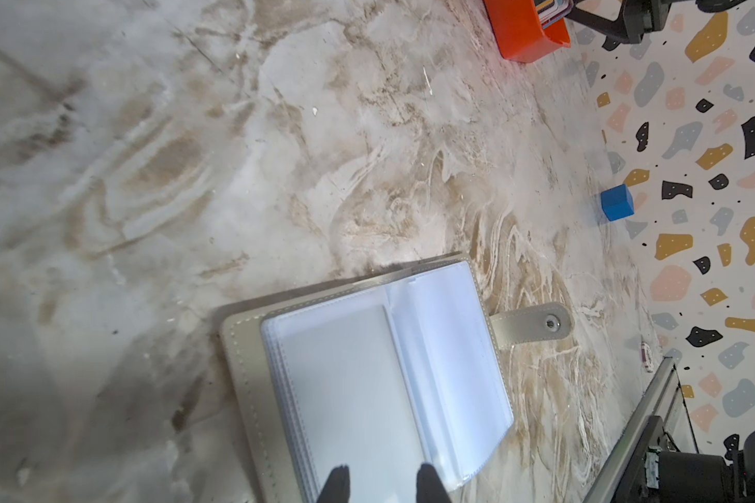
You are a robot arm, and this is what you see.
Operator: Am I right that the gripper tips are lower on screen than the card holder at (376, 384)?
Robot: Yes.
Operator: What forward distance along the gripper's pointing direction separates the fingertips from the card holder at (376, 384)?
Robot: 2.1 inches or so.
